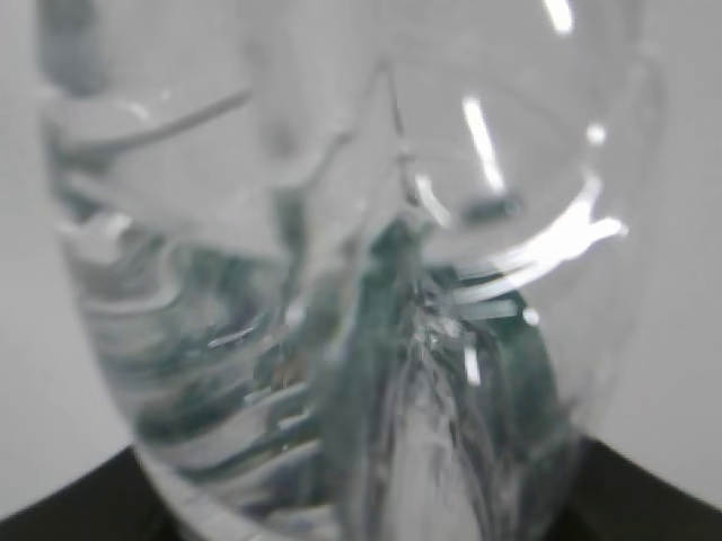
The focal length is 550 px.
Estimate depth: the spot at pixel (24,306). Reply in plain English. Estimated at 0.300 m.
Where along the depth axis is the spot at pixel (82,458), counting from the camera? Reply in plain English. The spot at pixel (82,458) sits about 0.328 m away.
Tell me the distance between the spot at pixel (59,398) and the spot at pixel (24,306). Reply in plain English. Approximately 0.058 m.
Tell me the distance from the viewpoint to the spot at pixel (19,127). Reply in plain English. About 0.303 m.
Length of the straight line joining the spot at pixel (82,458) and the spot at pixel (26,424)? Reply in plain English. I get 0.045 m.
